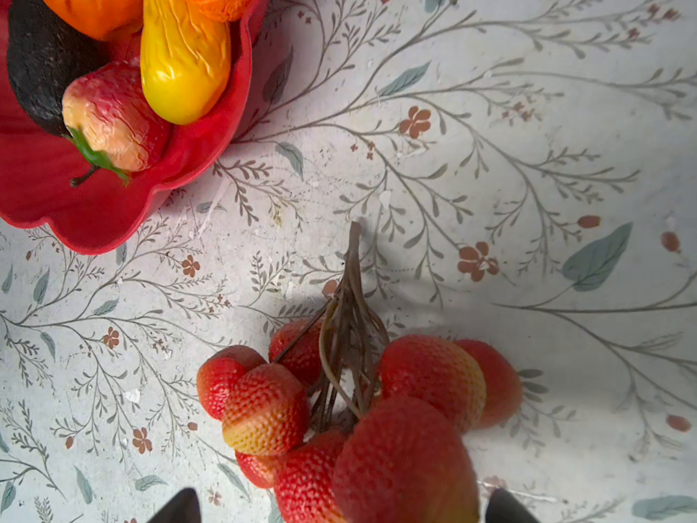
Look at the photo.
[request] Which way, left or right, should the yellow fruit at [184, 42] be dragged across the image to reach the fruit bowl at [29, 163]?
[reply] left
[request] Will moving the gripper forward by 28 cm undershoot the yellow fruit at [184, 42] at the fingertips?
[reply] No.
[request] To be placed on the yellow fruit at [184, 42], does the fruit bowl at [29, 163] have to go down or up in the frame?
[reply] up
